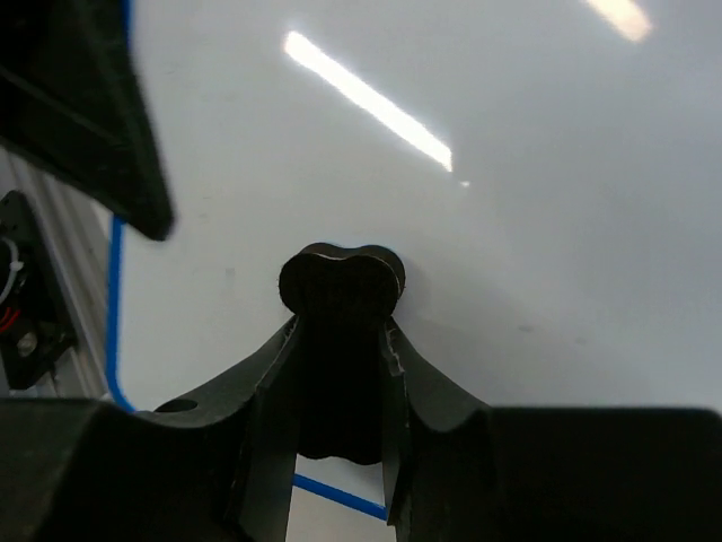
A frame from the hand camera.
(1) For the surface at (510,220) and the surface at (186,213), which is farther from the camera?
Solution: The surface at (186,213).
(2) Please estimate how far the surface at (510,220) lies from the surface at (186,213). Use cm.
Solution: Around 11.8 centimetres.
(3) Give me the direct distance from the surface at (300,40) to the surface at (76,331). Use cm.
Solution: Around 32.3 centimetres.
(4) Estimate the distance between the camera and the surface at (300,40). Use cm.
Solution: Around 14.4 centimetres.
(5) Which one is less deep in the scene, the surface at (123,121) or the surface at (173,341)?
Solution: The surface at (123,121).
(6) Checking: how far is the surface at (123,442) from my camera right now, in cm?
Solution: Around 3.8 centimetres.
